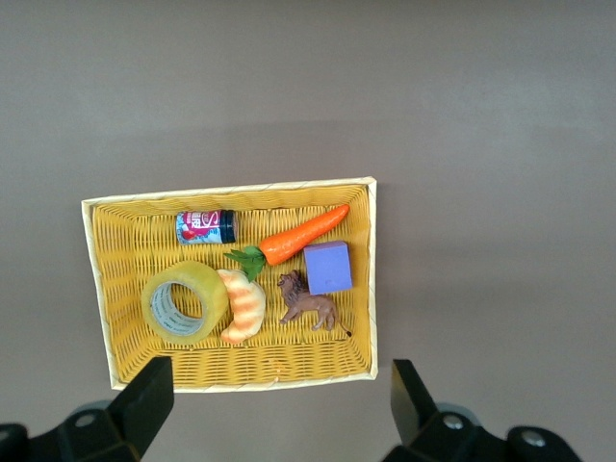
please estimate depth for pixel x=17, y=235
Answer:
That's 54.8cm.
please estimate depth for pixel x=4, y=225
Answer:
That's 54.5cm.
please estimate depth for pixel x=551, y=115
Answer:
That's 54.3cm.
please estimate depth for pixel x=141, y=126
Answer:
That's 52.8cm.
